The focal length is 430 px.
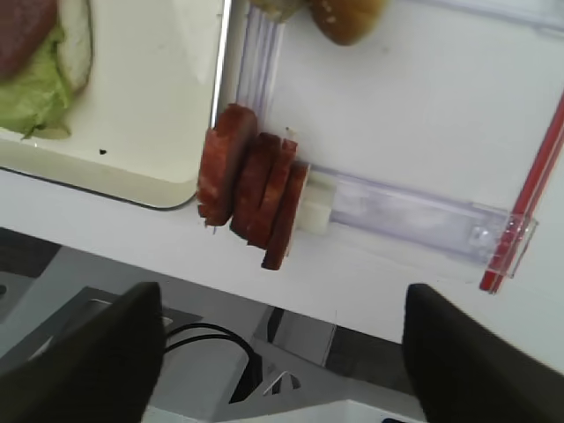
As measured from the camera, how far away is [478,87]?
0.766 feet

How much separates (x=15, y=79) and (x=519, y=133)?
0.286 m

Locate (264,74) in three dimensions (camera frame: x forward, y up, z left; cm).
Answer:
(25.0, 7.2, 1.1)

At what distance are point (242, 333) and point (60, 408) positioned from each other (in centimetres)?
47.6

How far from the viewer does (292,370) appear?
38.5 centimetres

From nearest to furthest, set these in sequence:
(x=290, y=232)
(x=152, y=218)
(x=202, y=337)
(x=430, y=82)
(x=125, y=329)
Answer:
(x=125, y=329), (x=290, y=232), (x=430, y=82), (x=152, y=218), (x=202, y=337)

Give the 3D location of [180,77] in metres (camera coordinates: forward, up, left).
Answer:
(0.257, 0.072, 0.062)

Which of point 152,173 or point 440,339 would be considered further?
point 152,173

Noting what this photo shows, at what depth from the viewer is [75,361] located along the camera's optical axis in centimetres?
7.8

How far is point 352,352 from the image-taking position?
111.1 centimetres

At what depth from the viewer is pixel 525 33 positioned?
8.72 inches

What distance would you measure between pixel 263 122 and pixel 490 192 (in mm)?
139

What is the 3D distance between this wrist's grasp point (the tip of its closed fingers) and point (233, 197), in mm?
107

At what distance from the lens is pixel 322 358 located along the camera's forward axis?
69.4 centimetres

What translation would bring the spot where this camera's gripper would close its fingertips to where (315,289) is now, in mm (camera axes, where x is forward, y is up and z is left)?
(173, -29, -21)

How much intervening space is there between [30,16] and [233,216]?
0.505 ft

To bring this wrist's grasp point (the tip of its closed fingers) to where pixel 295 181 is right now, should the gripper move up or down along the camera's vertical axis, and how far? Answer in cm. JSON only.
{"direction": "up", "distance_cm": 4.1}

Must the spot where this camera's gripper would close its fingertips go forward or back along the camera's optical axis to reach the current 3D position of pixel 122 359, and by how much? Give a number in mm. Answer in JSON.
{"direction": "back", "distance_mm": 26}

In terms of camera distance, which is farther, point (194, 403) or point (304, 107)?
point (194, 403)

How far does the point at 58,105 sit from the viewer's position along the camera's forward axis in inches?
10.02

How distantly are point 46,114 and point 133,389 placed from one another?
207 mm

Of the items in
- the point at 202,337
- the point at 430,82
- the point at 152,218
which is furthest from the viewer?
the point at 202,337

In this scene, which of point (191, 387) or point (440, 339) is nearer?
point (440, 339)

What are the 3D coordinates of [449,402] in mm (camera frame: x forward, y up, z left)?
(91, -43, -35)

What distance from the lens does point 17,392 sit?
68 mm

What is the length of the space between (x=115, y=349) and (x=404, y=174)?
203mm

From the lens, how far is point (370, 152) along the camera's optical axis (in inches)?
10.03
